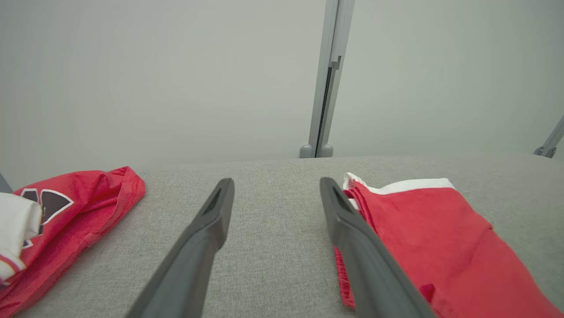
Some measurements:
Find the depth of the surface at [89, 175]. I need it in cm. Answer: ~23.3 cm
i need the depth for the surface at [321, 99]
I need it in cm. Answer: ~64.2 cm
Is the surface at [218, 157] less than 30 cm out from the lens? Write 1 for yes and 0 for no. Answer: 0
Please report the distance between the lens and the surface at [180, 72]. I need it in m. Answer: ~0.541 m
